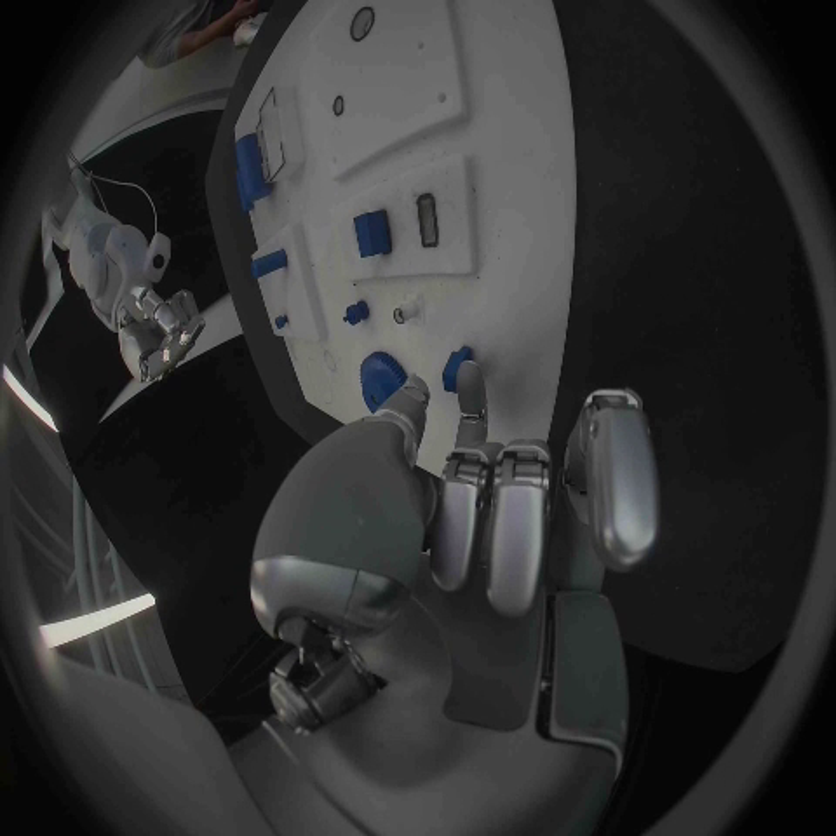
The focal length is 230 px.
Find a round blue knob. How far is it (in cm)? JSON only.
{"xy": [382, 375], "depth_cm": 18.1}
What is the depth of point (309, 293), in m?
0.199
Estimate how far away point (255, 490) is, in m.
1.197
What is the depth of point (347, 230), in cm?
14.3
